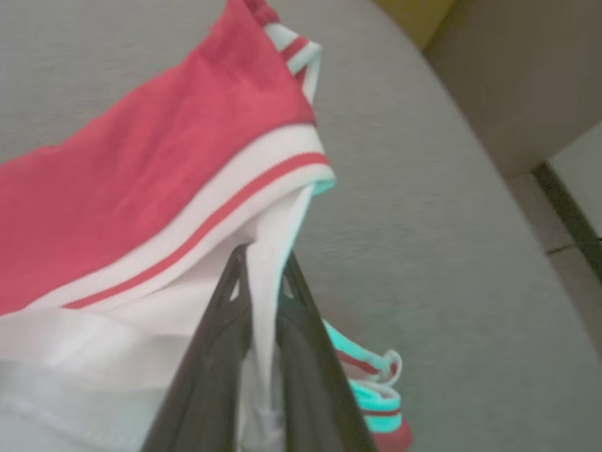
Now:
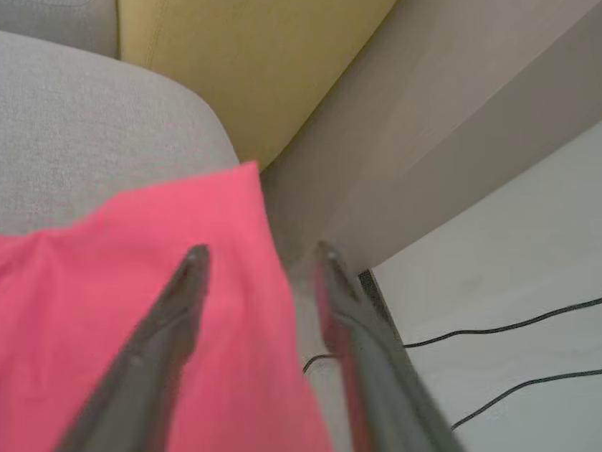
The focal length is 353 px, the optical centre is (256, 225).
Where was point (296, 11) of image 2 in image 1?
out of view
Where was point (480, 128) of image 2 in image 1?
out of view
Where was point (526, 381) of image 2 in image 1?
out of view
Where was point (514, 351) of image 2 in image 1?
out of view
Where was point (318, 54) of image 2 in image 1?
out of view
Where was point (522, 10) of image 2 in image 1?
out of view
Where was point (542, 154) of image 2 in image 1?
out of view
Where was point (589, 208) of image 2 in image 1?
out of view
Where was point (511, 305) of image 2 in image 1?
out of view
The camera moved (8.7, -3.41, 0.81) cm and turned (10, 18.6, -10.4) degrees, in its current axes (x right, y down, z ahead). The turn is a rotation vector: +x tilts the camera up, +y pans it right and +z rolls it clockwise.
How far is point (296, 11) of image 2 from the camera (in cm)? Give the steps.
Same point in image 1: out of view, so can't triangulate
Depth ≈ 41.7 cm
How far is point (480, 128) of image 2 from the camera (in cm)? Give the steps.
Same point in image 1: out of view, so can't triangulate
Depth ≈ 40.9 cm
